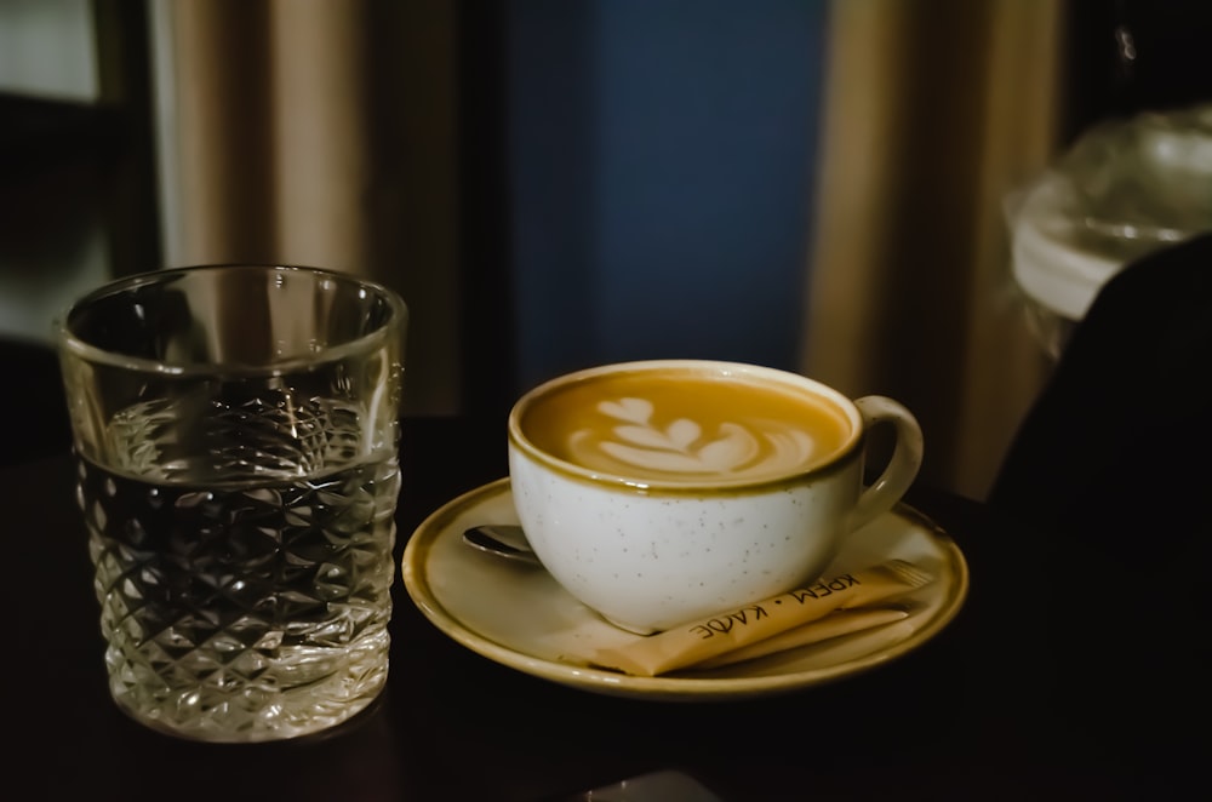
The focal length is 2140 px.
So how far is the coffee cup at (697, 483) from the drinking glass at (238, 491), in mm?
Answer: ~114 mm
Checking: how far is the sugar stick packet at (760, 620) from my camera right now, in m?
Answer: ~0.546 m
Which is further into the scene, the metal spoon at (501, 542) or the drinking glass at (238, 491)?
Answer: The metal spoon
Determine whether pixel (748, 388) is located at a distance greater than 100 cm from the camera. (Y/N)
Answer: N
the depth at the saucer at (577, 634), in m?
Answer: ~0.569 m
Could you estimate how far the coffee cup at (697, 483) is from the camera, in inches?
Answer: ~21.2 in
